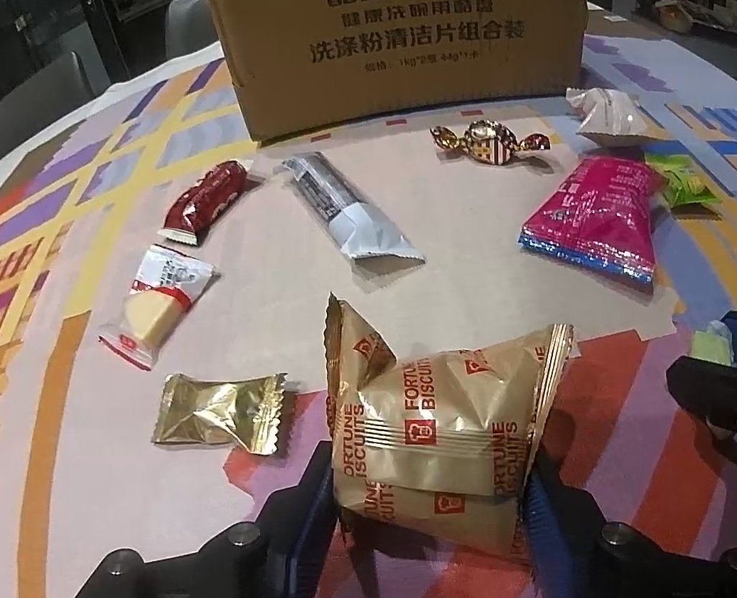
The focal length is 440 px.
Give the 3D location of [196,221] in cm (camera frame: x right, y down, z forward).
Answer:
(-9.3, -4.3, 22.1)

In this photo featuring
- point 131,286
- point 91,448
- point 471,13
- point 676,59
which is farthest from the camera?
point 676,59

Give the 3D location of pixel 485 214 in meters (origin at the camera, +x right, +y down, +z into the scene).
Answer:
(0.053, -0.040, 0.196)

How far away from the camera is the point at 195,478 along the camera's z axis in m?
0.137

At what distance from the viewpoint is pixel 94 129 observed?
18.26 inches

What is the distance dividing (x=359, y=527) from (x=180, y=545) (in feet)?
0.211

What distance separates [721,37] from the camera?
1.435 m

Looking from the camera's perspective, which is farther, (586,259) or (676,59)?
(676,59)

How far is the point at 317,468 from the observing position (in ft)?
0.327

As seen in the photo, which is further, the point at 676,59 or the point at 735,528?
the point at 676,59

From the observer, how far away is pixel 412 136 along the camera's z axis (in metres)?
0.255

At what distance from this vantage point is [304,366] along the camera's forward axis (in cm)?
15.9

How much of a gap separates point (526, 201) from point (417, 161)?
0.067 metres

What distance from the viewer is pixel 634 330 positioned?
14.2 centimetres

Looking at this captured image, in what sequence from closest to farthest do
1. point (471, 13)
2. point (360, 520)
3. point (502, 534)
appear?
point (502, 534) → point (360, 520) → point (471, 13)

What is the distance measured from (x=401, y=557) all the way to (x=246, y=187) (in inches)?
8.49

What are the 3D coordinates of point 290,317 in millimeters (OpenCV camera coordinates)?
(-32, 7, 176)

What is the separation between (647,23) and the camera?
5.339 ft

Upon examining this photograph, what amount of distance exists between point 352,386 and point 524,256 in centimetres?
10.7

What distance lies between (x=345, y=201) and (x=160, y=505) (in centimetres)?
14.5

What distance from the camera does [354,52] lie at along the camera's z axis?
238 mm

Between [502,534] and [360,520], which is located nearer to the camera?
[502,534]

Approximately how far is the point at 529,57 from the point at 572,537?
0.282 metres
